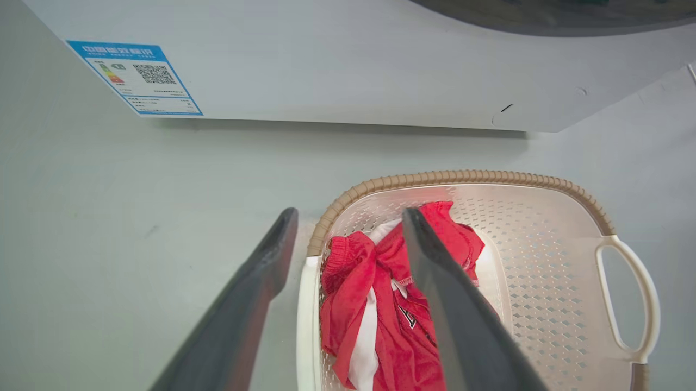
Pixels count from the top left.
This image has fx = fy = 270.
- I need to know: is the surface at (118, 139) over 60 centimeters from the camera?
- No
- How much further from the lens than the surface at (393, 329) is the surface at (209, 195)?
- 7.8 centimeters
- Under 10 centimeters from the camera, the surface at (157, 176)?
- No
- Let me check the distance from the surface at (150, 294) to the surface at (118, 139).
- 18.0 centimeters
